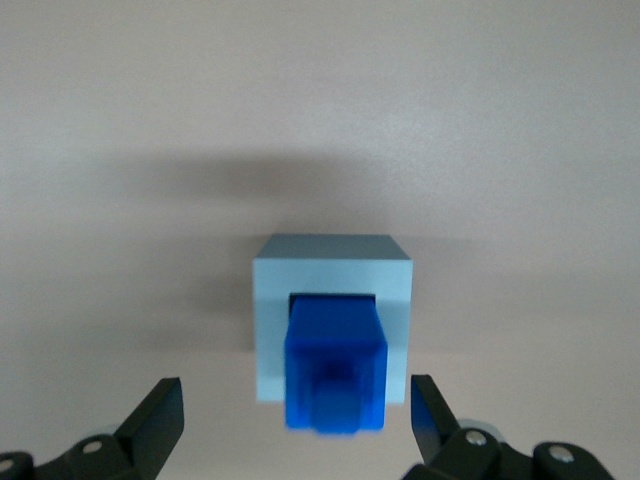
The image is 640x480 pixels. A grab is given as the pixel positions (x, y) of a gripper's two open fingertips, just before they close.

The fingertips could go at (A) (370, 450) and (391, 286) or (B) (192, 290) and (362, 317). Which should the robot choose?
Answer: A

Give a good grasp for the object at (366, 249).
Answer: [[252, 366], [411, 409]]

